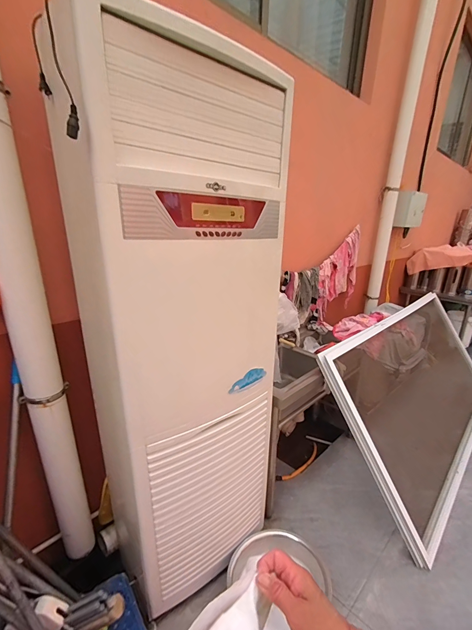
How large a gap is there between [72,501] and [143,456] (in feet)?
1.77

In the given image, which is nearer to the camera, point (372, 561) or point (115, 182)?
point (115, 182)

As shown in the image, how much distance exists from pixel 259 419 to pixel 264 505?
22.78 inches

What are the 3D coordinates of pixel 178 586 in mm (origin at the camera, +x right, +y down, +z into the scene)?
(-227, 1089, 1173)

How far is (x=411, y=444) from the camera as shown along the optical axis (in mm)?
2182

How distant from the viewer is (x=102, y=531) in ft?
4.59

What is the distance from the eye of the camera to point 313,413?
2498 millimetres

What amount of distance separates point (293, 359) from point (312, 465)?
0.75 meters

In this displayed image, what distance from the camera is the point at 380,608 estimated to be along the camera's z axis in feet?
3.94

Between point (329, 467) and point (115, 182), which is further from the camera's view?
point (329, 467)

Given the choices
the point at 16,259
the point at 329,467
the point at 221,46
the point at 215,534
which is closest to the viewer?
the point at 221,46

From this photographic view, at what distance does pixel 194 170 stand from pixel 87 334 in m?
0.64

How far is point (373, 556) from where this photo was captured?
142.5 cm

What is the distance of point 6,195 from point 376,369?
228.2 centimetres

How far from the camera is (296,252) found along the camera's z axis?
8.623 ft

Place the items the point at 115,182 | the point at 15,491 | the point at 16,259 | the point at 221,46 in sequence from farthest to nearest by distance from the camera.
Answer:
the point at 15,491 > the point at 16,259 > the point at 221,46 > the point at 115,182

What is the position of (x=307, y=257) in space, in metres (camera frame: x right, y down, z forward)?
(0.639, -0.477, 2.696)

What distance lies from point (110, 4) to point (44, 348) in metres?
0.88

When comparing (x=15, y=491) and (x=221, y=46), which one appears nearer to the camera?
(x=221, y=46)

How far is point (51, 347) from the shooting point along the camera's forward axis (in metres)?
1.05

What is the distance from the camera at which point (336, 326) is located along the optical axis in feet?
7.49

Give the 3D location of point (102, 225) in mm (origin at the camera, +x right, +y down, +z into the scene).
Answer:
(-298, -197, 744)

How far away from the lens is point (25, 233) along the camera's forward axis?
945 mm
